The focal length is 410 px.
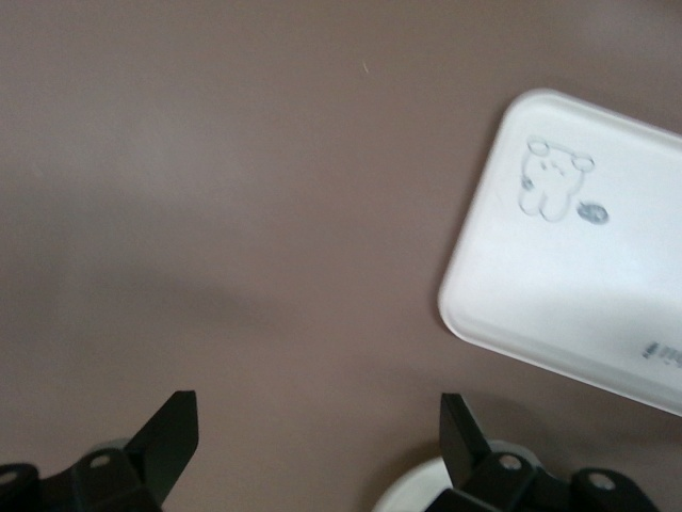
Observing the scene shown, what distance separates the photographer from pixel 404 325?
0.361 metres

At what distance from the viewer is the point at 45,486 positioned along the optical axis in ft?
0.339

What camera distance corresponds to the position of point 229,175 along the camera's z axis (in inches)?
14.07

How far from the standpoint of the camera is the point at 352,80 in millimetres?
352

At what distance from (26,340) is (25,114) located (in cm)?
19.9

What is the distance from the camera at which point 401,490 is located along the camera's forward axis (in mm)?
356

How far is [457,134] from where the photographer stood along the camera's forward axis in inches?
13.89

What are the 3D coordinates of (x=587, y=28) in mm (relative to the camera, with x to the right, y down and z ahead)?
(206, -197, 347)

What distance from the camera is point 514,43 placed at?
348 mm

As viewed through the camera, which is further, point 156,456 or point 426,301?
point 426,301

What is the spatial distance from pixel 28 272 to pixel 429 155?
36.9cm

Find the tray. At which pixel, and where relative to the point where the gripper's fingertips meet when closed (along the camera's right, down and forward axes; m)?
[580,268], offset (0.211, -0.056, 0.185)

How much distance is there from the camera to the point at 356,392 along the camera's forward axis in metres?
0.364

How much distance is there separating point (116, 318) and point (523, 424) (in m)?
0.373

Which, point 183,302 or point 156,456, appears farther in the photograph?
point 183,302

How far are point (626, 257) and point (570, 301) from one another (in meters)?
0.059

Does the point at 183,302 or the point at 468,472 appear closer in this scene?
the point at 468,472

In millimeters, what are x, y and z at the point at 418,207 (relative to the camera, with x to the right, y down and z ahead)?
(64, -46, 356)
